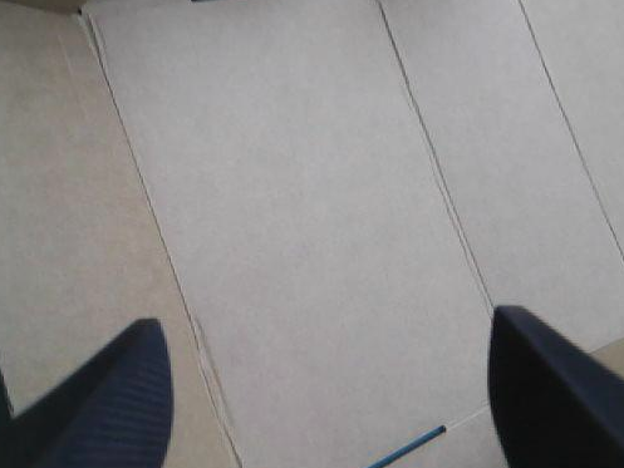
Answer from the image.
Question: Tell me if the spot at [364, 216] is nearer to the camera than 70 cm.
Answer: yep

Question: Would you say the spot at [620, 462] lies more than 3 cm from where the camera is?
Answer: yep

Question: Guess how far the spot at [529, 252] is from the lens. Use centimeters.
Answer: 41.4 cm

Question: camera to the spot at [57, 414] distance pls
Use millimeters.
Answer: 85 mm

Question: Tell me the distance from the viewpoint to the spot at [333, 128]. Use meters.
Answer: 0.383 m

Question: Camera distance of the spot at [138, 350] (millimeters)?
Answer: 103 mm

